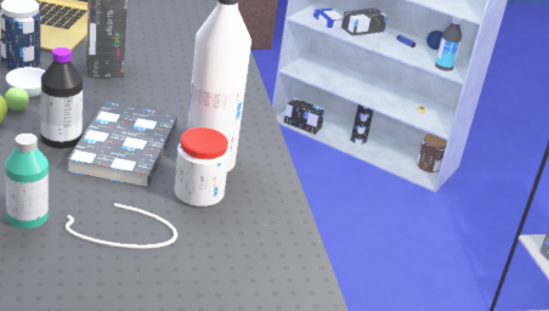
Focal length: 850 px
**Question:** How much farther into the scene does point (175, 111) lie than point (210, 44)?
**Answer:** 28 centimeters, approximately.

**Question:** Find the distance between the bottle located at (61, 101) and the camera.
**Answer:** The camera is 139 centimeters from the bottle located at (61, 101).

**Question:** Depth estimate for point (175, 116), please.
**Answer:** Point (175, 116) sits about 153 centimeters away.

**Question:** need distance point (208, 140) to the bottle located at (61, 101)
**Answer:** roughly 26 centimeters

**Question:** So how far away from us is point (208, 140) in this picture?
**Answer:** The camera is 132 centimeters from point (208, 140).

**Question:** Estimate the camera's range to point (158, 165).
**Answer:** Estimated at 143 centimeters.

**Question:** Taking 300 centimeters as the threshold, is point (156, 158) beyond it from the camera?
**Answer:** no

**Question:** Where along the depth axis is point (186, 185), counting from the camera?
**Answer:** Estimated at 133 centimeters.

